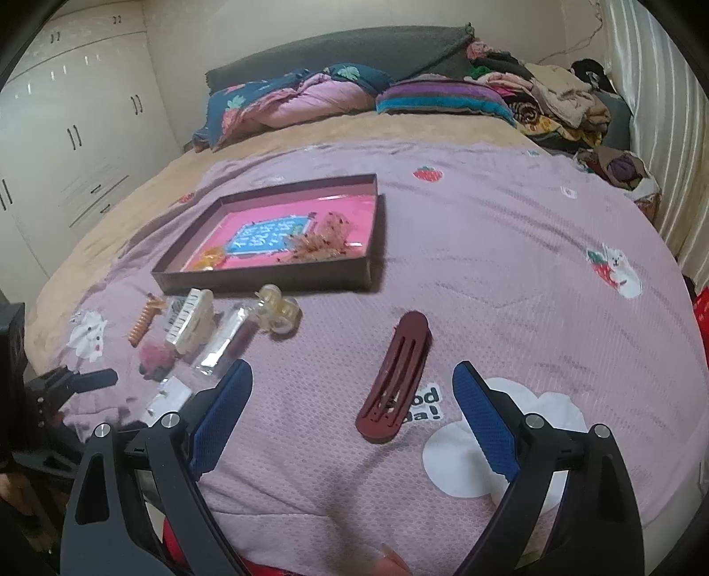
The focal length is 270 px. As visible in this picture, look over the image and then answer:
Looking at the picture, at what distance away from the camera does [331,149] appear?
627 mm

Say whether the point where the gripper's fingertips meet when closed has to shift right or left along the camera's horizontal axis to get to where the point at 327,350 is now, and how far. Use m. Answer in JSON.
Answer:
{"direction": "left", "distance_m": 0.022}

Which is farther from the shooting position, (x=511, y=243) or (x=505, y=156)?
(x=505, y=156)

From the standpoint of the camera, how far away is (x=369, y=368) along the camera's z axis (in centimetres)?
21.2

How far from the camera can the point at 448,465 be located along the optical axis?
0.15m

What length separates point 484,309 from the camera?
0.23 m

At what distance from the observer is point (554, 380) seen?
0.542 ft

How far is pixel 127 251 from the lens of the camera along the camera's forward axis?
0.43 meters

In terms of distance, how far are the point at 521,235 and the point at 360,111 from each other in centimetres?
122.5

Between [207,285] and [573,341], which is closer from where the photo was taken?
[573,341]

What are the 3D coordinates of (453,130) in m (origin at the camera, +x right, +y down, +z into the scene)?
(0.325, -0.517, 0.725)

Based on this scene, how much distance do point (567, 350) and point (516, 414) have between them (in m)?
0.18

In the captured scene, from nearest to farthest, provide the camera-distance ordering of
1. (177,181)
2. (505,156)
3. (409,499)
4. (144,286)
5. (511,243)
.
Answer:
1. (409,499)
2. (511,243)
3. (144,286)
4. (505,156)
5. (177,181)

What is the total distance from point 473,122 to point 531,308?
0.94 metres

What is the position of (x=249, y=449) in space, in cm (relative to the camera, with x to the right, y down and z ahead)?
(-7.8, 11.9, 17.0)

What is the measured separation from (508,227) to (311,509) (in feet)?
1.22

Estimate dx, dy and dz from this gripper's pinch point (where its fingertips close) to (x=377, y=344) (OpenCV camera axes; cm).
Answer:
(2.0, 0.8, 9.7)

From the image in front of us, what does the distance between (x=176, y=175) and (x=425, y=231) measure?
1.21m

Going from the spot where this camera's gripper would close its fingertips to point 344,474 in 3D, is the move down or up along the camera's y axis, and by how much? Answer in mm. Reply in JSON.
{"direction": "down", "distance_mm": 86}

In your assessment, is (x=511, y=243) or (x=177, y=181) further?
(x=177, y=181)

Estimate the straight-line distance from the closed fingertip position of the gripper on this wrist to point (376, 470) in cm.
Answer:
8.7

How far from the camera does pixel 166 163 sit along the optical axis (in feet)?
6.87

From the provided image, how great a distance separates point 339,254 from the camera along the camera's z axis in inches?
10.61

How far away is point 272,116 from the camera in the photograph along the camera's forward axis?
1.11m

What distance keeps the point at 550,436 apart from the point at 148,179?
9.728ft

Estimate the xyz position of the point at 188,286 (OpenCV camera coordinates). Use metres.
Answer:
(-0.209, -0.007, 0.303)

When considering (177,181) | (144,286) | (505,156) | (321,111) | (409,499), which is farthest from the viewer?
(321,111)
